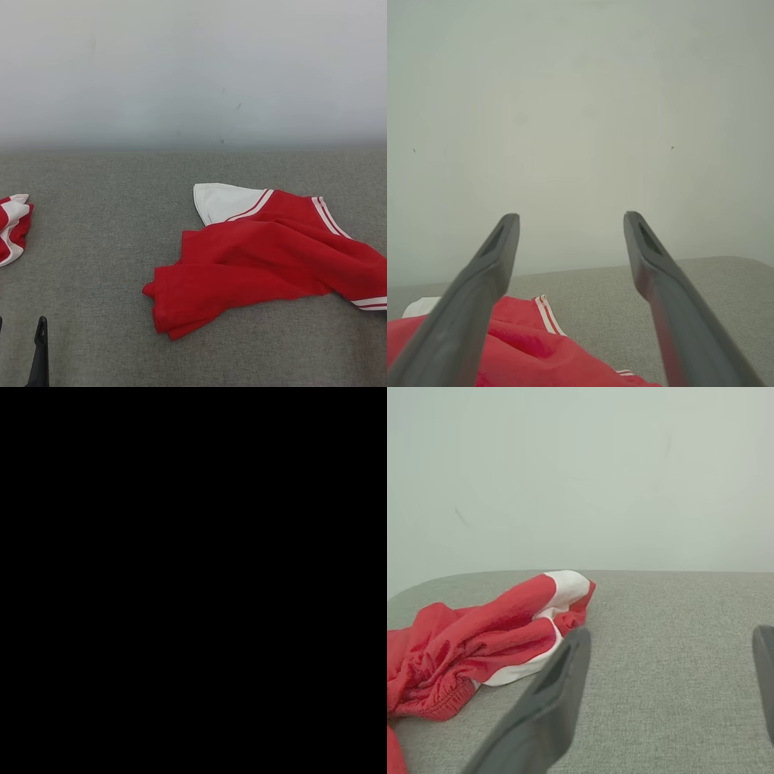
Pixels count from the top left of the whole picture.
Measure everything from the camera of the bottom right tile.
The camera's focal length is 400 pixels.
Prompt: Does point (699, 590) appear closer to the camera than point (463, 577) in this picture? Answer in JSON.
Response: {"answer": true}

Prompt: Can you measure point (571, 591) to point (450, 696)? Answer in cm. A rough figure will do. Answer in JSON.
Response: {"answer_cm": 13}

Prompt: farther from camera: point (606, 658) than point (608, 399)? Answer in JSON.
Response: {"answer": false}

Prompt: Estimate the real-world distance between point (628, 466) and point (699, 590). Answer in cm. A rough figure will do. Answer in JSON.
Response: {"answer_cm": 27}

